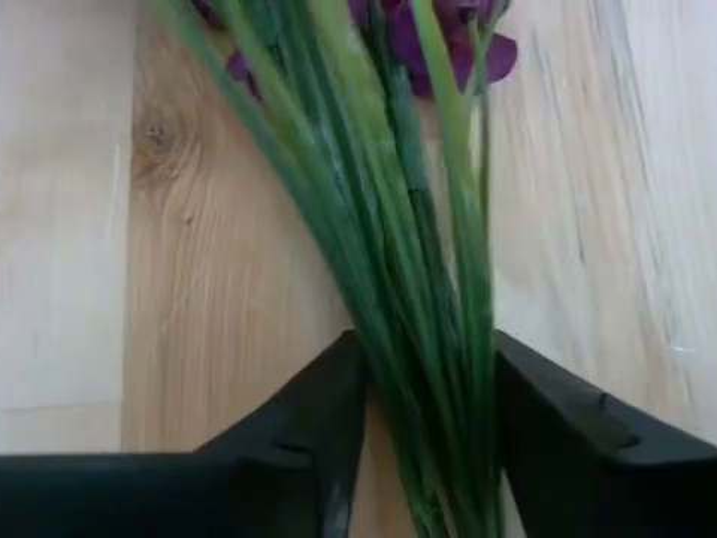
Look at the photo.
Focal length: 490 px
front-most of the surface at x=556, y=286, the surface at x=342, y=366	The surface at x=342, y=366
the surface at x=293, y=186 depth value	4 in
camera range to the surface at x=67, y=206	4 in
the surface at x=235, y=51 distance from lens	4 in
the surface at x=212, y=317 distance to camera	4 in
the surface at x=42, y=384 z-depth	4 in
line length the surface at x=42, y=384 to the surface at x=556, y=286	4 in
